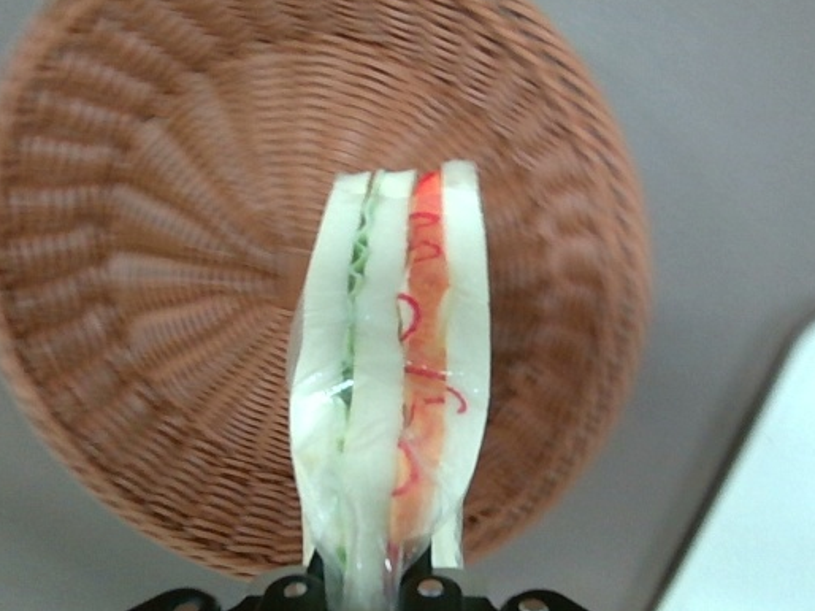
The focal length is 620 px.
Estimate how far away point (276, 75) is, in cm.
27.6
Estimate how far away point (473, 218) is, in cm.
17.7
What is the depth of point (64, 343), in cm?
29.9
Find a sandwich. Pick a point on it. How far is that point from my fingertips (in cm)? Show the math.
Where the fingertips would meet: at (382, 540), depth ≈ 16.3 cm
Sandwich: at (387, 383), depth ≈ 15.5 cm
Forward = object depth - fingertip depth = 15.5 - 16.3 = -0.8 cm
Right of the fingertips ≈ 0.2 cm
Down from the fingertips ≈ -4.2 cm
Total distance = sqrt(forward^2 + right^2 + down^2) = sqrt((-0.8)^2 + 0.2^2 + (-4.2)^2) = 4.3 cm
